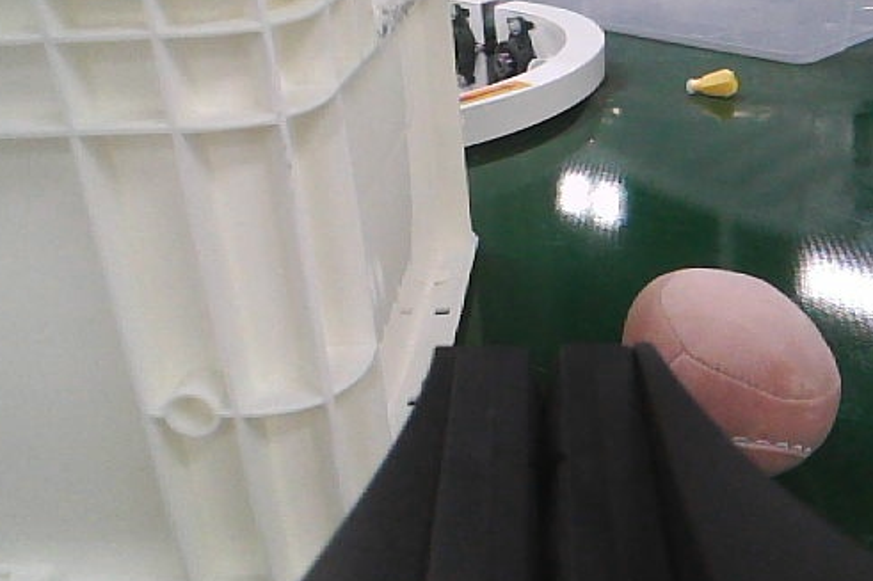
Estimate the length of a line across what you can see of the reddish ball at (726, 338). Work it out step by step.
Real span ≈ 8.3 cm
Edge pixels: (658, 277), (829, 432)
Span in the image = √((829 − 658)² + (432 − 277)²) = 231 px
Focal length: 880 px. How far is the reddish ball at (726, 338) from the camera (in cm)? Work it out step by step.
Distance from the camera = focal length × real span ÷ span in the image = 880 × 8.3 ÷ 231 = 31.6 cm
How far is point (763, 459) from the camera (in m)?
0.310
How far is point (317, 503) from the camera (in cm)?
27.9
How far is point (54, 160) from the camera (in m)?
0.230
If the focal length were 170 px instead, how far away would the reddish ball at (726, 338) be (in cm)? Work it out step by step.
Distance from the camera = focal length × real span ÷ span in the image = 170 × 8.3 ÷ 231 = 6.1 cm
